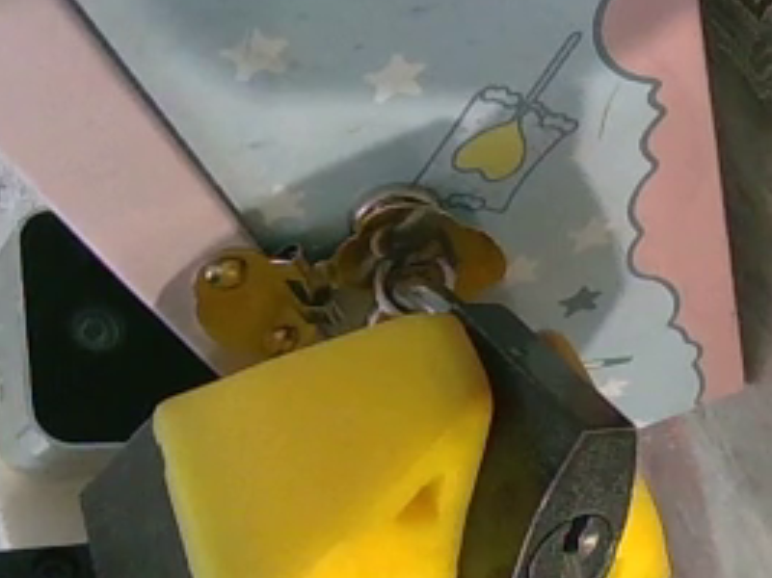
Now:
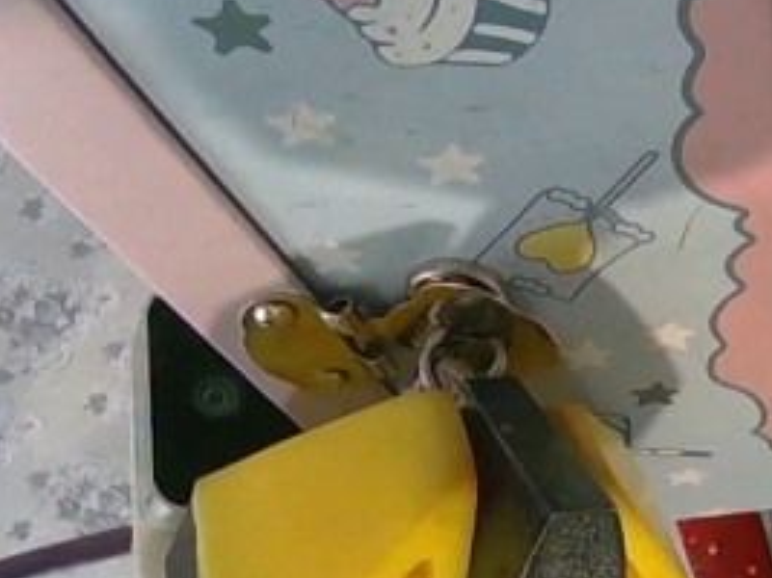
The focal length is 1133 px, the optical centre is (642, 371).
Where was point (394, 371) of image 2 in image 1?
moved
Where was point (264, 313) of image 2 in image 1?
moved
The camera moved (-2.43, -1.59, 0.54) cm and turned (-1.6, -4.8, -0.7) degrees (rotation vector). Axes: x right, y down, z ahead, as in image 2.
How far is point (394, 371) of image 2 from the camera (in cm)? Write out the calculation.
Match in image 1: it moved, so can't triangulate
Estimated depth ≈ 14.2 cm
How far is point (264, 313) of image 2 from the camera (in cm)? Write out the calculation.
Match in image 1: it moved, so can't triangulate
Estimated depth ≈ 13.1 cm
